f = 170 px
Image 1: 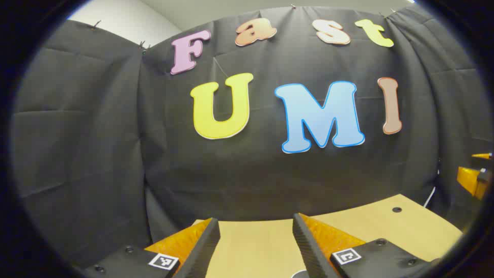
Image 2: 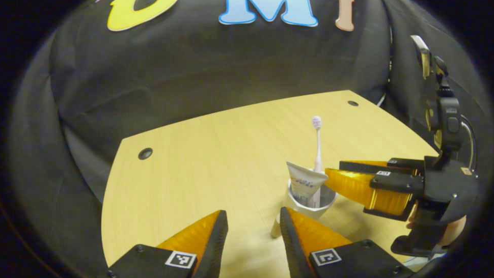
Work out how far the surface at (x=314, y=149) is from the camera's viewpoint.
About 38.6 cm.
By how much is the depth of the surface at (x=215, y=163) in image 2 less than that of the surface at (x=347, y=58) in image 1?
24.9 cm.
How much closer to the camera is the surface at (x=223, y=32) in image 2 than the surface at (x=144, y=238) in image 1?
22.1 cm.
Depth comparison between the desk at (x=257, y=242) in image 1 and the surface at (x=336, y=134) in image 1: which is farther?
The surface at (x=336, y=134) in image 1.
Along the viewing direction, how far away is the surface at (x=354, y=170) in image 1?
About 63.0 cm.
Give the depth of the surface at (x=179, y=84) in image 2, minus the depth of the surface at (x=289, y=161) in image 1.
-17.2 cm.
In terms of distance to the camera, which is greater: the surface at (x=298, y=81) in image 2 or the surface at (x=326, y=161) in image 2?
The surface at (x=298, y=81) in image 2.
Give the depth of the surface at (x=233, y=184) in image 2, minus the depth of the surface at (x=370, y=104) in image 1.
-29.0 cm.
